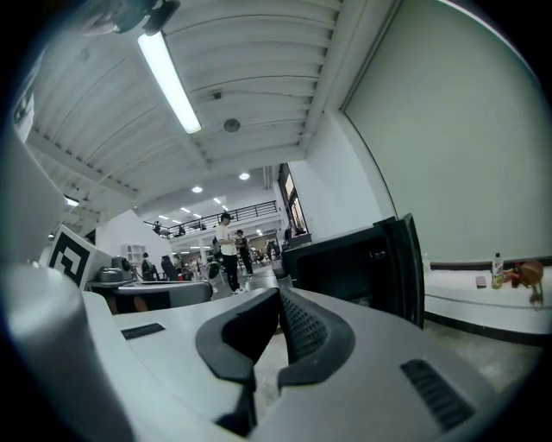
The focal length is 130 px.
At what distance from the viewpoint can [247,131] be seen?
2145mm

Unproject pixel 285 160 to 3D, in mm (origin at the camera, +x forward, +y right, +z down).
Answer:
(2933, 190, -1471)

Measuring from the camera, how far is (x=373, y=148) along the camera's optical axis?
1339mm

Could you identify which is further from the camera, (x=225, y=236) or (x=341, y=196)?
(x=225, y=236)

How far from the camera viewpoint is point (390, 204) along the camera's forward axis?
1.234 meters

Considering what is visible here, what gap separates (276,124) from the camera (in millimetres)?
2187

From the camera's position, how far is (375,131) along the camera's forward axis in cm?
121.6

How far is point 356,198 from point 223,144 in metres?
2.535

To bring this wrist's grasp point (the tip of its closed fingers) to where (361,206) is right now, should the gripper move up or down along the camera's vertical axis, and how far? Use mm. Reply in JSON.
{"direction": "up", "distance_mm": 255}

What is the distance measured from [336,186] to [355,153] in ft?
2.290

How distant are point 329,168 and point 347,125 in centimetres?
78.5

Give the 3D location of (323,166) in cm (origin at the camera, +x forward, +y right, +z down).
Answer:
(230.1, 89.2, -106.3)

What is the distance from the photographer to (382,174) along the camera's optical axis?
1.330 meters

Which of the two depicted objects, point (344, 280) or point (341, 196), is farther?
point (341, 196)

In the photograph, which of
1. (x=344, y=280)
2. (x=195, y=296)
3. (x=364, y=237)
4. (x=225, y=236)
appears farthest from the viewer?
(x=225, y=236)

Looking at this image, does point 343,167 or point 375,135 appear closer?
point 375,135

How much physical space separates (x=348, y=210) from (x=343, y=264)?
1.435m

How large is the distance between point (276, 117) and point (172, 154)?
2058 mm

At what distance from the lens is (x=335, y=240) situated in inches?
18.87

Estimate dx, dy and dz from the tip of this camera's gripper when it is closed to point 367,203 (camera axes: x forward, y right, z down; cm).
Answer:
(132.8, 114.2, -28.6)

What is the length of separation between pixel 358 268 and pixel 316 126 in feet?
8.407

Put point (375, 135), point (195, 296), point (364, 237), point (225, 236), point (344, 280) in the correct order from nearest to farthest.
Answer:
point (195, 296) → point (364, 237) → point (344, 280) → point (375, 135) → point (225, 236)

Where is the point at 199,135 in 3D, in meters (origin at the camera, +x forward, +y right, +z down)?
(1.825, -1.339, -1.488)

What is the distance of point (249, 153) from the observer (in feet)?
9.020

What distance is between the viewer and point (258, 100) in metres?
1.583

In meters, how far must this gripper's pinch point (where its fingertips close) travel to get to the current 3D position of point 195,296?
0.083

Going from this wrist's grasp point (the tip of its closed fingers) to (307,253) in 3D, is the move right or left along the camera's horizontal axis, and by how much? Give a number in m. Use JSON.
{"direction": "right", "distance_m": 0.130}
